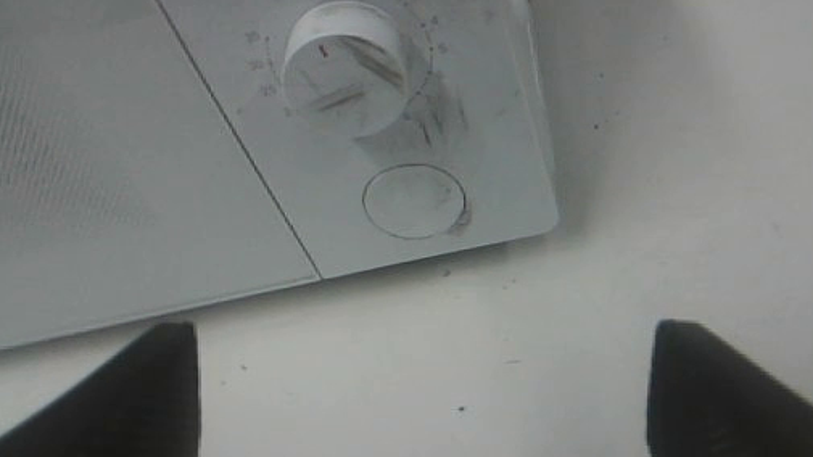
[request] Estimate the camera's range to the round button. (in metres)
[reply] 0.278 m
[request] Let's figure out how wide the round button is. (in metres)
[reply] 0.036 m
